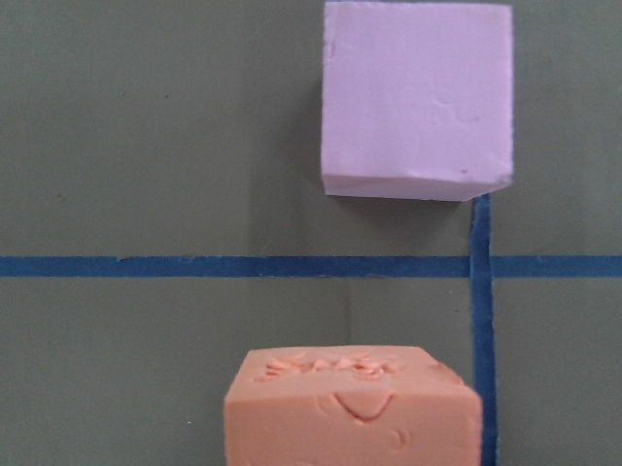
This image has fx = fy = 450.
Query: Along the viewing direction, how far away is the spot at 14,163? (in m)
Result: 0.212 metres
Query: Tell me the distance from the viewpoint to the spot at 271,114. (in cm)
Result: 20.7 centimetres
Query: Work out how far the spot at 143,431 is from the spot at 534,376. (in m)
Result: 0.176 metres
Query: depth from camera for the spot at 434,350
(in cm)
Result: 20.0 centimetres
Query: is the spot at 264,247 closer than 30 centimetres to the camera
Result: yes
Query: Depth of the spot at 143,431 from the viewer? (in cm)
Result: 20.5 centimetres
